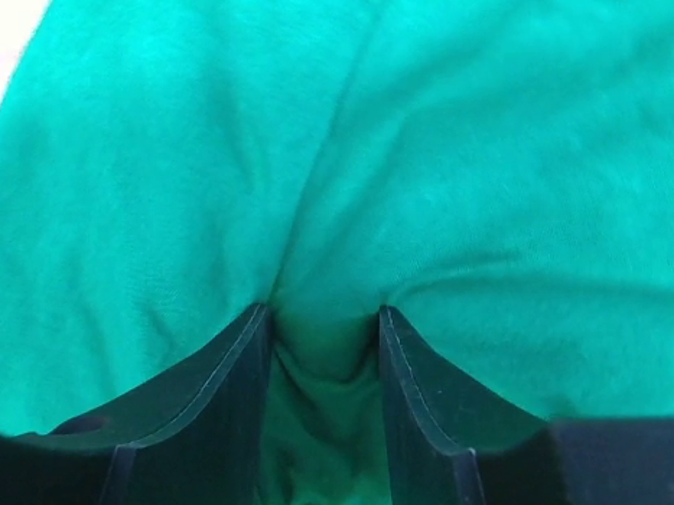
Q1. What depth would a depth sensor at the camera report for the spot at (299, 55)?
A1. ~14.4 cm.

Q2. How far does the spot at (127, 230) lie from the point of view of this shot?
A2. ~14.5 cm.

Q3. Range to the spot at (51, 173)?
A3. ~14.5 cm.

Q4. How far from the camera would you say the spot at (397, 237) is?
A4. ~13.9 cm.

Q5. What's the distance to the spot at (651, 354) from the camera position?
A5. ~14.5 cm.

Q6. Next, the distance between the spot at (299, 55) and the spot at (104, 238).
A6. ~6.9 cm.

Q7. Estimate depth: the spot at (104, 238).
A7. ~14.6 cm.

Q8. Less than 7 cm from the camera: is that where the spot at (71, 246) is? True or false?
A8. False.

